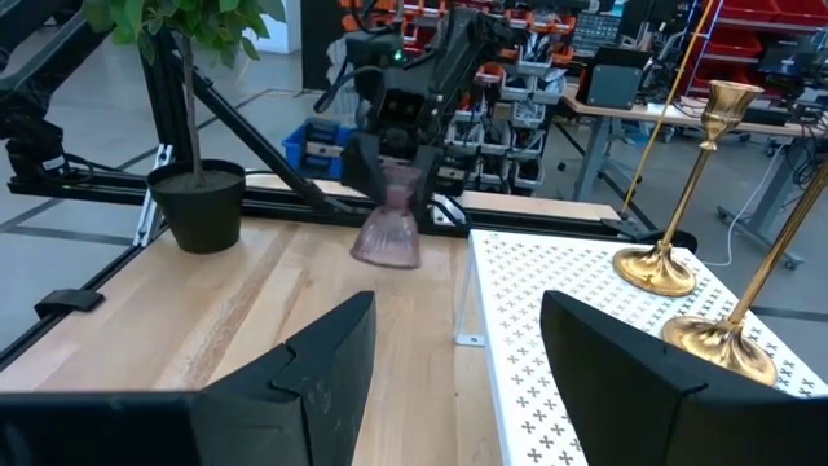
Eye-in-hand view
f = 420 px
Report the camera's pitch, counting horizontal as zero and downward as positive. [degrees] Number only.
29
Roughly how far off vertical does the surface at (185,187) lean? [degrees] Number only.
84
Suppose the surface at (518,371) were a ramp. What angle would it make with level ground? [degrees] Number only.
1
